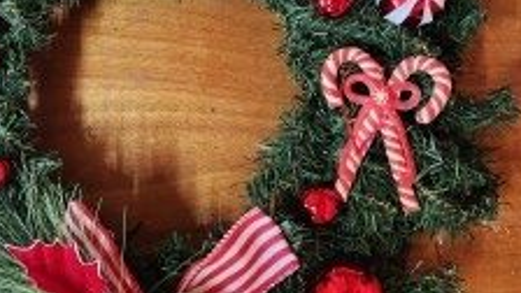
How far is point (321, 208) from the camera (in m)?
0.584
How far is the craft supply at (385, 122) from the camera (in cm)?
60.0
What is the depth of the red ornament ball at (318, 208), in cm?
60.0
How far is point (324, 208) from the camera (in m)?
0.584
